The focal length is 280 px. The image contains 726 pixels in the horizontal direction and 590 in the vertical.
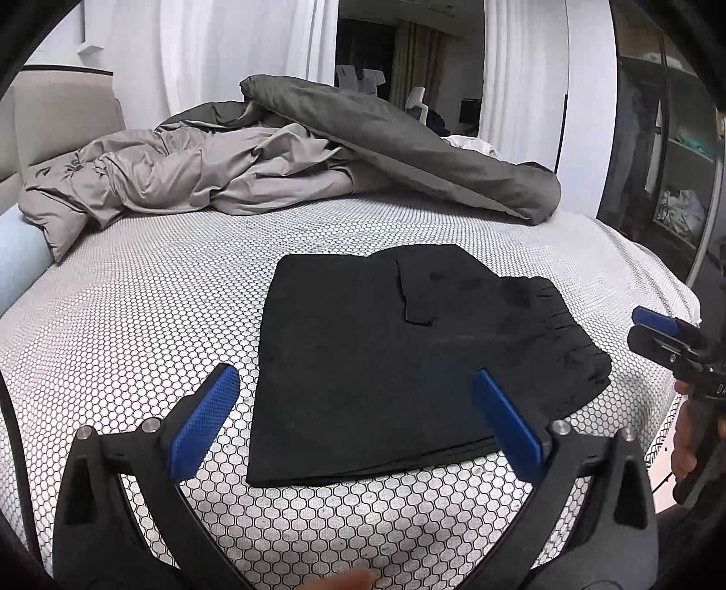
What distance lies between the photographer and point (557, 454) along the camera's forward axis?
0.05m

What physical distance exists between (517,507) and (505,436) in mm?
142

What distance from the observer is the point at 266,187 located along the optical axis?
64.0 cm

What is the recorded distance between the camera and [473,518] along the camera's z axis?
0.14m

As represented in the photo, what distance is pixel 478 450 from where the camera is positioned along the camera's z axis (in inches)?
7.18

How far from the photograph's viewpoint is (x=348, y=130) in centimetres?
69.0

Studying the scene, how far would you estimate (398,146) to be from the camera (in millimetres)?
648

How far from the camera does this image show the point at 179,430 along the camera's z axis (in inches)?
2.42

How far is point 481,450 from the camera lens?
0.599ft

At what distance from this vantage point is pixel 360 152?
68.5 cm

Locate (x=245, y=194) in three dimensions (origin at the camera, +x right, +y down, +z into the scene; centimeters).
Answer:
(-28.1, -24.4, 63.4)

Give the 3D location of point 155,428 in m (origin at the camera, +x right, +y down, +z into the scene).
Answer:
(-0.059, 0.040, 0.060)

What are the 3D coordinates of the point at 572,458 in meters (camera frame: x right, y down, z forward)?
(0.059, 0.045, 0.050)
